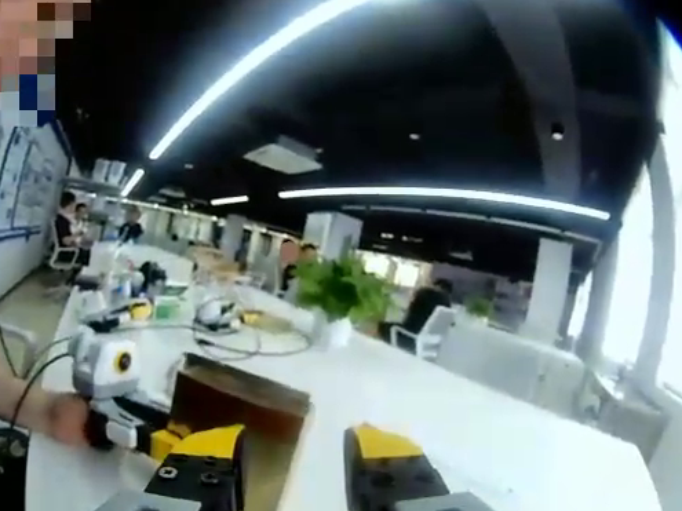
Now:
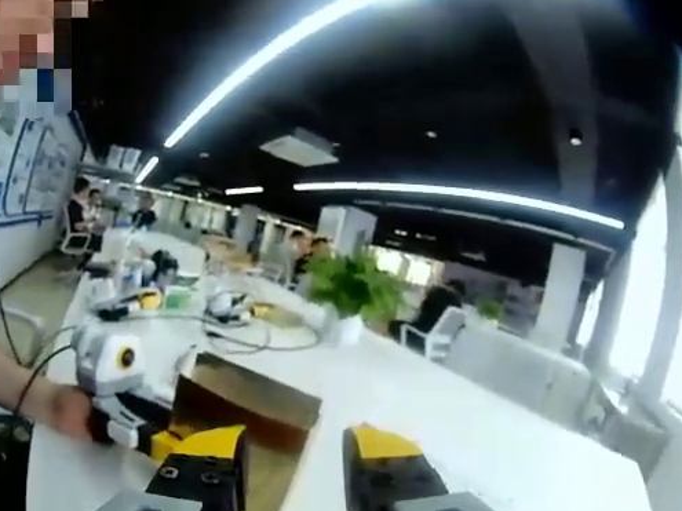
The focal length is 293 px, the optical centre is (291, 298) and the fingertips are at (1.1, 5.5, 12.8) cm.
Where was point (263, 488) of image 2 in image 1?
[262, 487]
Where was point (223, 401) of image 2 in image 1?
[224, 397]
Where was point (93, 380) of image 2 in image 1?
[90, 384]
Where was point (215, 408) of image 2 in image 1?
[214, 407]
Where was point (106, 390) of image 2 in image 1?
[104, 393]
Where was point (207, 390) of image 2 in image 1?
[207, 386]
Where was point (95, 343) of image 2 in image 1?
[92, 348]
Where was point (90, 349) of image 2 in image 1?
[88, 353]
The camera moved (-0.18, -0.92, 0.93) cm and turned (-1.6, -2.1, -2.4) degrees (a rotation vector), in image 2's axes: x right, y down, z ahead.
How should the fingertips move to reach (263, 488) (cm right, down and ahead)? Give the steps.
In image 1: (262, 487)
Lens distortion: too large to triangulate
Depth by eye ≈ 19.8 cm
Right of the camera ≈ -2.2 cm
Down from the camera ≈ 15.2 cm
Offset = (right, down, depth) − fingertips = (-2.2, 15.2, 19.8) − (1.1, 5.5, 12.8) = (-3.3, 9.7, 7.0) cm
Between the fingers? no
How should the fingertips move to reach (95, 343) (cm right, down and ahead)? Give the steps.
In image 1: (92, 348)
Lens distortion: significant, but it mostly cancels in the depth
Without the rotation = (92, 348) rotated by (1.6, 2.1, 2.4) degrees = (106, 331)
Disparity in y = 331 − 343 = -12 px
Pixels from centre = 331 − 298 = 33 px
Depth = (focal length × move down − pixels from centre × move ahead) / disparity = (293 × (-0.92) − 33 × 0.93) / (-12) = (-269.56 − 30.69) / (-12) = -300.25 / (-12) = 25.0 cm
Right of the camera ≈ -20.2 cm
Down from the camera ≈ 4.7 cm
Offset = (right, down, depth) − fingertips = (-20.2, 4.7, 25.0) − (1.1, 5.5, 12.8) = (-21.3, -0.8, 12.2) cm
Between the fingers? no
